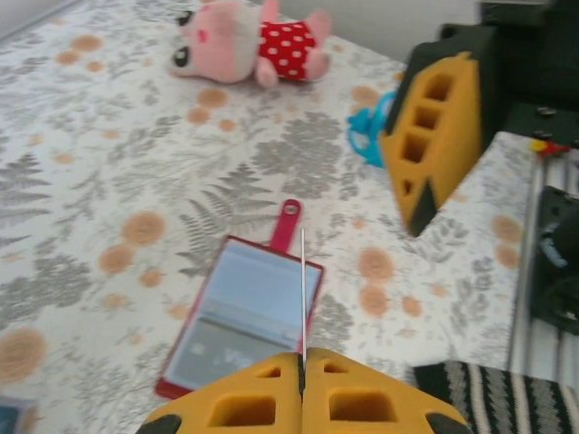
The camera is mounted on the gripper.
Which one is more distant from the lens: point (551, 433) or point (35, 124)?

Measured from the camera, the farther of point (551, 433) and point (35, 124) is point (35, 124).

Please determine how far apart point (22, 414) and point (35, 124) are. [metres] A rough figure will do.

The distance separating point (22, 414) and point (35, 124) is roughly 0.32 m.

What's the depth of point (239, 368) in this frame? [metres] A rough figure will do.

The scene depth at point (239, 368) is 0.32 m.

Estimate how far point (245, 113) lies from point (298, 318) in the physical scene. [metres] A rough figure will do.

Point (245, 113) lies at a distance from point (298, 318) of about 0.28 m.

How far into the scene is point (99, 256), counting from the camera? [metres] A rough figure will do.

Measured from the camera, point (99, 256) is 0.37 m away.

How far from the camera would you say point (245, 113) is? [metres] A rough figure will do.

The scene depth at point (245, 113) is 0.51 m.

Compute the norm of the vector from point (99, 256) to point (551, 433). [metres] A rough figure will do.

The distance of point (99, 256) from point (551, 433) is about 0.43 m.

